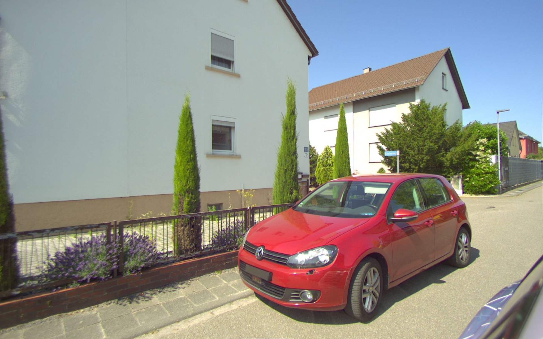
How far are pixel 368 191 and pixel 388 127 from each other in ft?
53.8

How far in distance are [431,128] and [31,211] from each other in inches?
701

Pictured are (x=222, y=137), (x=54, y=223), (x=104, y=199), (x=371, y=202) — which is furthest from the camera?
(x=222, y=137)

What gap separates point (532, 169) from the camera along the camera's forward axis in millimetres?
25927

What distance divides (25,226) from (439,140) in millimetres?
18986

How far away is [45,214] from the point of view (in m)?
6.23

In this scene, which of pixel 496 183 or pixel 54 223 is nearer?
pixel 54 223

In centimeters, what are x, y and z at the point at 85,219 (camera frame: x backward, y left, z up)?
(-669, 434, -123)

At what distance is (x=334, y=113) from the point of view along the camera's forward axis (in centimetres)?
2514

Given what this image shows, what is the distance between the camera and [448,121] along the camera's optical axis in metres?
19.2

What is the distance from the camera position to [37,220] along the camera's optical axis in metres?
6.11

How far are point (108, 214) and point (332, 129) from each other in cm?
2113

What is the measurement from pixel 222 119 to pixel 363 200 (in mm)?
5406

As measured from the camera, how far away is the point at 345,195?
506cm

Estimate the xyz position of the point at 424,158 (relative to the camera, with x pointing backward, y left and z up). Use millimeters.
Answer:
(-17111, -9545, 455)

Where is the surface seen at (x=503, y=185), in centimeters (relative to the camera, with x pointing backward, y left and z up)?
(-1699, -1426, -114)

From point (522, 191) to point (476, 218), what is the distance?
43.2 ft

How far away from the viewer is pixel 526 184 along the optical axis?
2281 cm

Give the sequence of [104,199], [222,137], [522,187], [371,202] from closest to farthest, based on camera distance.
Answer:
1. [371,202]
2. [104,199]
3. [222,137]
4. [522,187]

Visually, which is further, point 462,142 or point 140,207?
point 462,142

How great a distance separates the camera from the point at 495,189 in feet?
53.9

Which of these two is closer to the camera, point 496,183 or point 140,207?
point 140,207

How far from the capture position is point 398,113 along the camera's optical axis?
20.8m
